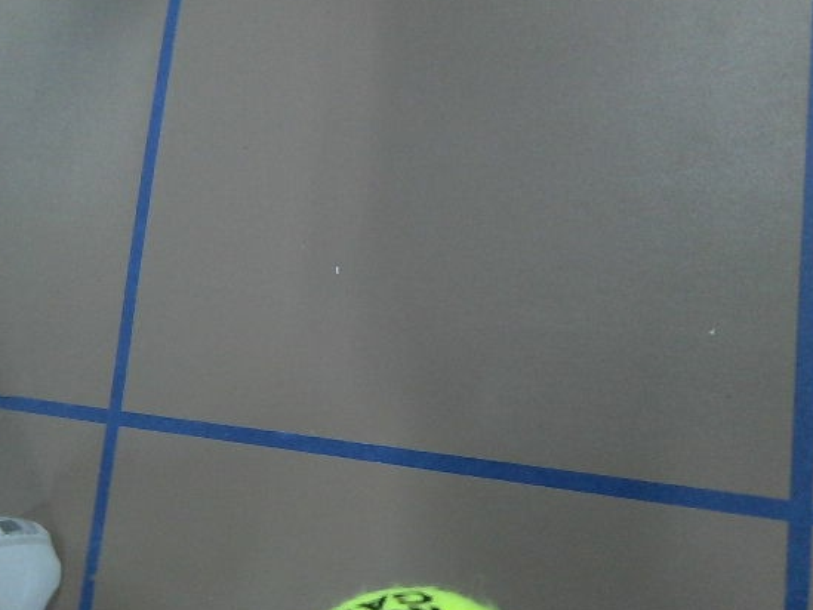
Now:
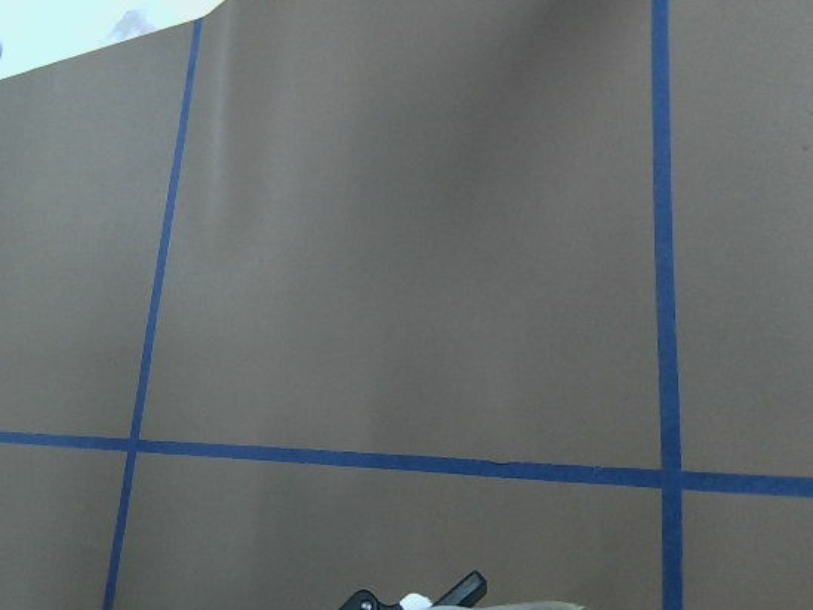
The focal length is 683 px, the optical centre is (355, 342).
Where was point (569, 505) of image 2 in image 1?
[45, 435]
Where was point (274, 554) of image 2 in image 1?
out of view
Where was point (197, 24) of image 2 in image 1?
out of view
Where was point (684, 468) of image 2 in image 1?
[124, 409]
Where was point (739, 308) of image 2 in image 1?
[181, 280]
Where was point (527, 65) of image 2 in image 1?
[78, 38]
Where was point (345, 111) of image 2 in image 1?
out of view
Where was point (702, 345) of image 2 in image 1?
[152, 308]
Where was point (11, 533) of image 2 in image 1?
out of view
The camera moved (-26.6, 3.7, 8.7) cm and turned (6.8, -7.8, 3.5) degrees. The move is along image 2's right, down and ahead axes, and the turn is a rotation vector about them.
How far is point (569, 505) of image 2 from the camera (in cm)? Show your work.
Match in image 1: (45, 435)
Lens distortion: small
Corrected for the turn = (45, 435) rotated by (-6.8, 7.8, -3.5) degrees = (154, 528)
Shift in x = 154 - 569 = -415 px
Pixels from centre = 154 - 355 = -201 px
Depth = (focal length * move right - pixels from centre * move ahead) / shift = (683 * (-26.6) - (-201) * 8.7) / (-415) = (-18167.8 - (-1748.7)) / (-415) = -16419.1 / (-415) = 39.6 cm
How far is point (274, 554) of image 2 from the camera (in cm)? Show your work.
Match in image 1: out of view, so can't triangulate
Depth: about 47.7 cm
